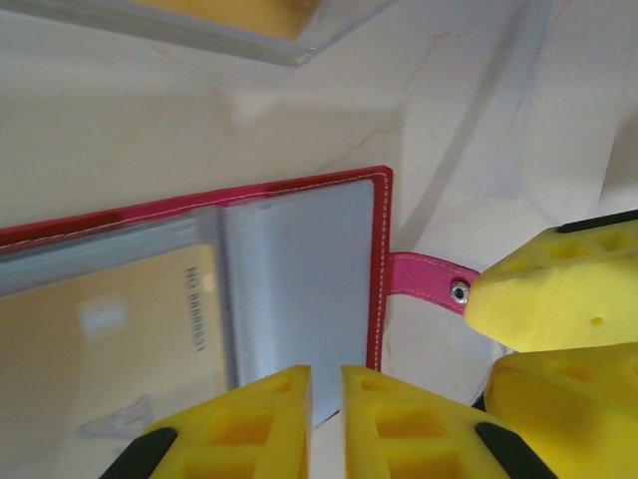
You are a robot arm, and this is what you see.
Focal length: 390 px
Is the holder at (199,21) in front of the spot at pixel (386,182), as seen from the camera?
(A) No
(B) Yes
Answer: B
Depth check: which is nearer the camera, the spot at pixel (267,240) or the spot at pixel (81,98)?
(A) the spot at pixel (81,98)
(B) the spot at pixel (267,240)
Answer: A
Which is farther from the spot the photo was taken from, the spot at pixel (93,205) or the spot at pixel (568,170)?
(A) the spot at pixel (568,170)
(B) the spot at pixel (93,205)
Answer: A
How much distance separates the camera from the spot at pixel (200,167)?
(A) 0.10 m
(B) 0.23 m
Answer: A
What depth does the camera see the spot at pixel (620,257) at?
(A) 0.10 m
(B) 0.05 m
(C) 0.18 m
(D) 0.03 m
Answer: A
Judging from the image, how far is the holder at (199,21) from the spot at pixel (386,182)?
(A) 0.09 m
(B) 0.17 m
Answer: A
